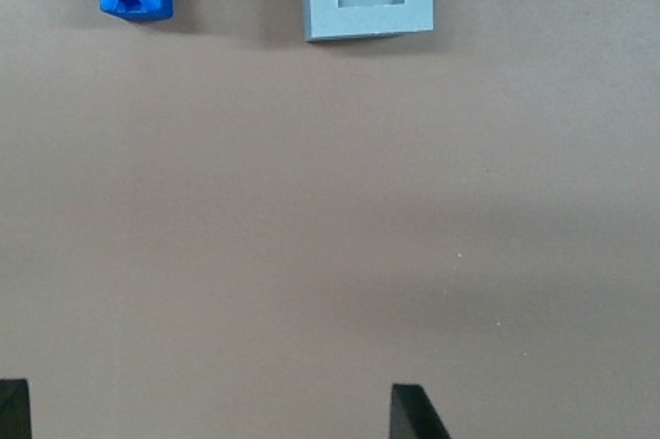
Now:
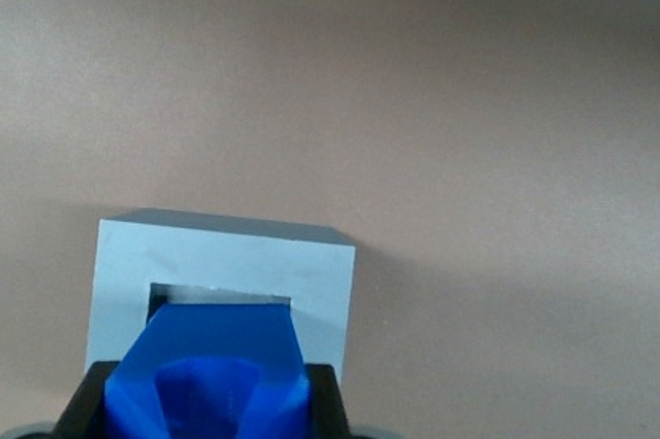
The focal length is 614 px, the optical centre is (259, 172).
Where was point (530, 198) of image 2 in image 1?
out of view
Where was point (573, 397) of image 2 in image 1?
[545, 1]
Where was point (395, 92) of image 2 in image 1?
out of view
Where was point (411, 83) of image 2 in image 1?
out of view
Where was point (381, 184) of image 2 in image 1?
out of view
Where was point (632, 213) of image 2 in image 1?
out of view
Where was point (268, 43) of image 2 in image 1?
out of view
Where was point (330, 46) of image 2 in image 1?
out of view
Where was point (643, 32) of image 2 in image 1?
out of view
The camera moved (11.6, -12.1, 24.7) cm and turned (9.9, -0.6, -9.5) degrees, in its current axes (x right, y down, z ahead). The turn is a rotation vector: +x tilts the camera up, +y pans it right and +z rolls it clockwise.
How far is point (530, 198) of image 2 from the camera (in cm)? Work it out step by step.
Match in image 1: out of view, so can't triangulate
Depth ≈ 29.2 cm
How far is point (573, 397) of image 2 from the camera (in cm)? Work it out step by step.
Match in image 1: (545, 1)
Lens distortion: small
Without the rotation = (545, 1) rotated by (-9.9, 0.6, 9.5) degrees = (561, 158)
Shift in y = 158 − 397 = -239 px
Pixels from centre = 158 − 172 = -14 px
Depth = (focal length × move down − pixels from centre × move ahead) ÷ shift = (614 × (-12.1) − (-14) × 24.7) ÷ (-239) = (-7429.4 − (-345.8)) ÷ (-239) = -7083.6 ÷ (-239) = 29.6 cm
